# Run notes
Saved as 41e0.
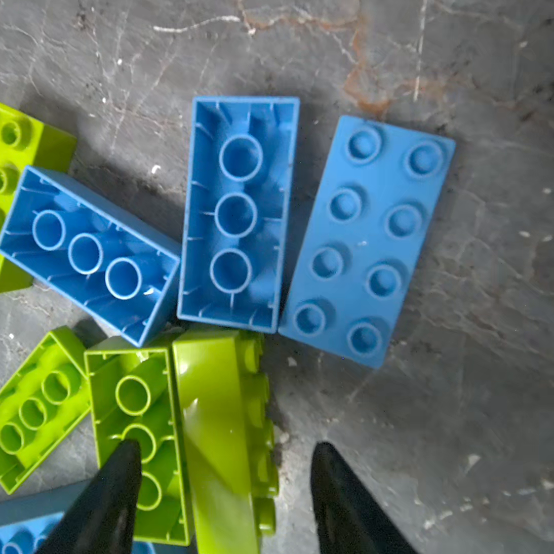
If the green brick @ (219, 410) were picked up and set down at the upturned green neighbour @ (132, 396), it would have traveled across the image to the left.
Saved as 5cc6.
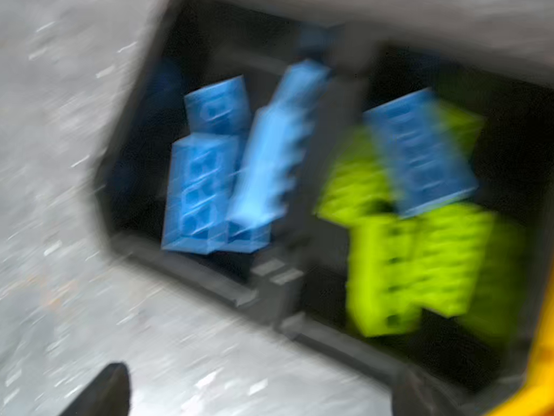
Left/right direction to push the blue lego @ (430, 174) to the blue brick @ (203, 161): left.
